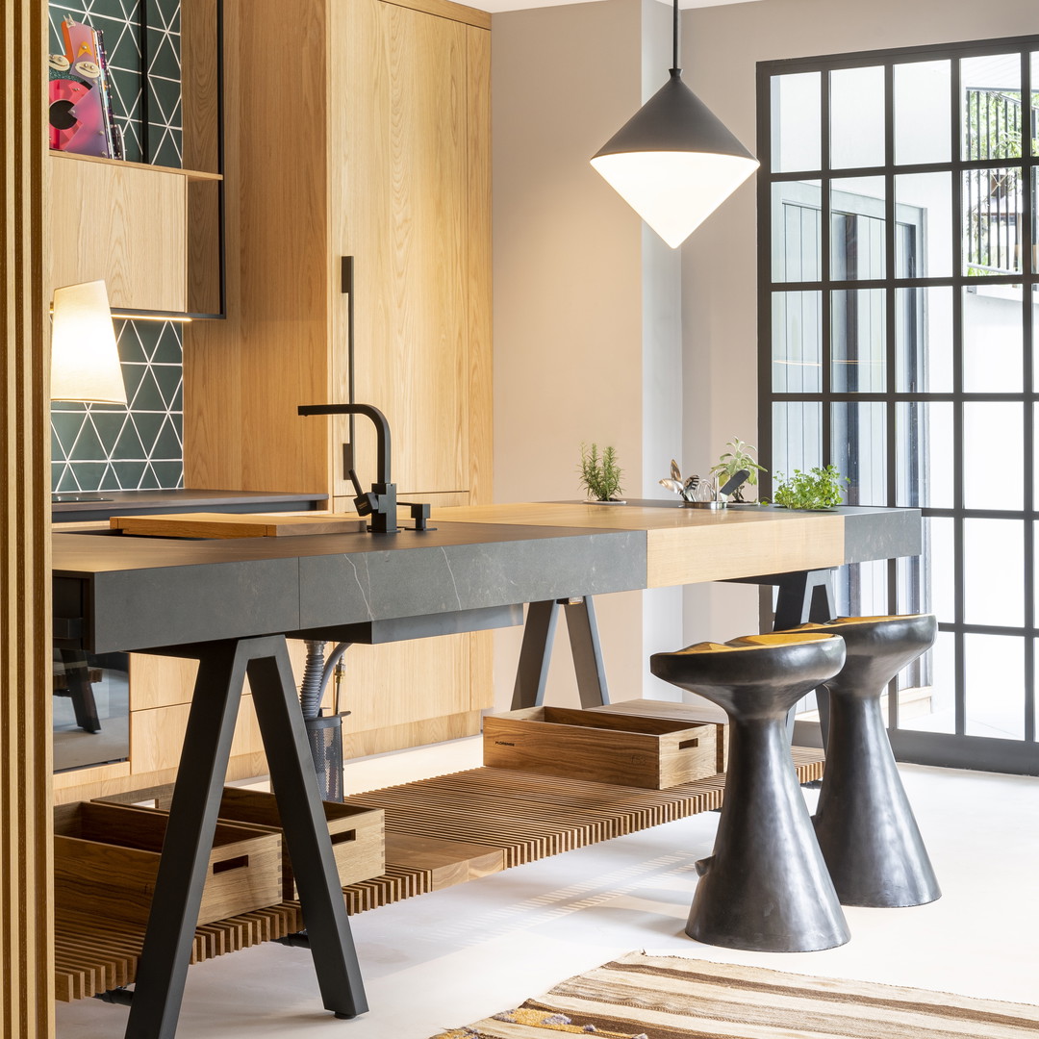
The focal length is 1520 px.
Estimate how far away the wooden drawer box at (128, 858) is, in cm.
259.2
